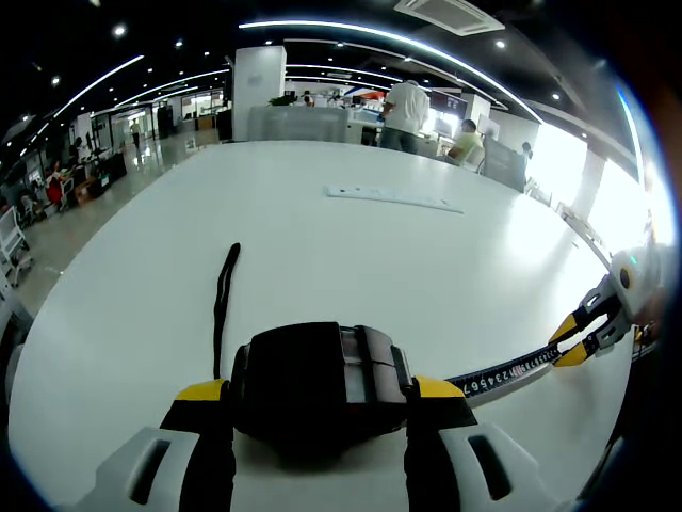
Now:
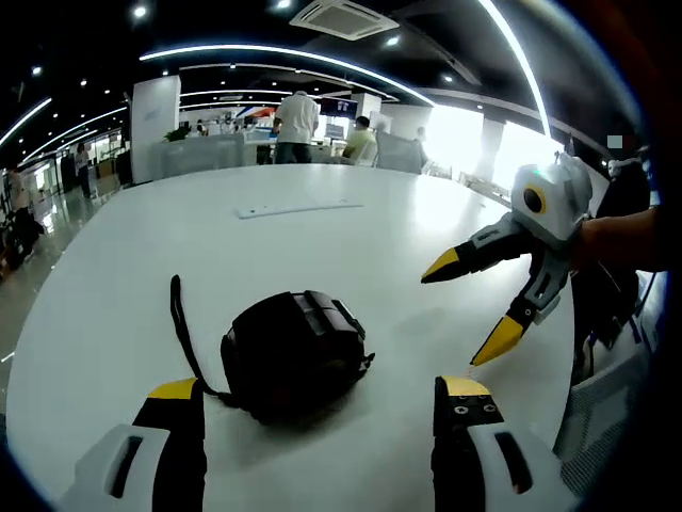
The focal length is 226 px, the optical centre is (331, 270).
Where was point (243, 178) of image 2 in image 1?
[342, 156]
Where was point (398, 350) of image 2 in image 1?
hidden
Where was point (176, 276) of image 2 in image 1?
[237, 244]
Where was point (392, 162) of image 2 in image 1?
[497, 173]
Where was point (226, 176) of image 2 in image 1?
[324, 150]
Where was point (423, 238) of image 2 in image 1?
[512, 263]
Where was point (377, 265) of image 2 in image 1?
[462, 286]
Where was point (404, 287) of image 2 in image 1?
[482, 321]
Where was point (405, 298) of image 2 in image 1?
[479, 335]
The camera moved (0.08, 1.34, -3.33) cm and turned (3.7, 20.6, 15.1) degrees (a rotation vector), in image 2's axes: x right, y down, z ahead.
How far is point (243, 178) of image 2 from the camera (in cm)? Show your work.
In image 1: (342, 156)
Lens distortion: too large to triangulate
Depth: about 61.7 cm
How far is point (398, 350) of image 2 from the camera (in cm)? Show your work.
In image 1: hidden, so can't triangulate
Depth: about 19.5 cm
